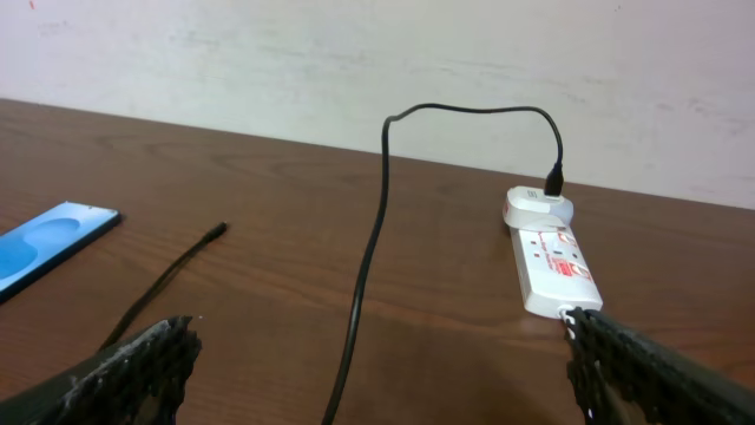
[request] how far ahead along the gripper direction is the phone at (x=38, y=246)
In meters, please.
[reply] 0.234 meters.
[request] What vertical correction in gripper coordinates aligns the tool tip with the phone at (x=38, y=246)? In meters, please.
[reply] Down: 0.106 meters.
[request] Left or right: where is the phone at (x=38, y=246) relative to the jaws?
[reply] Left.
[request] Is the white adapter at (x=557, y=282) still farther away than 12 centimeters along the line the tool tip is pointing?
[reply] Yes.
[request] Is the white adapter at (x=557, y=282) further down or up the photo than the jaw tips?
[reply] Up.
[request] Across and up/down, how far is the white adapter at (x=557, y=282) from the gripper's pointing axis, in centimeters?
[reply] Right: 16.2 centimeters, then down: 12.9 centimeters.
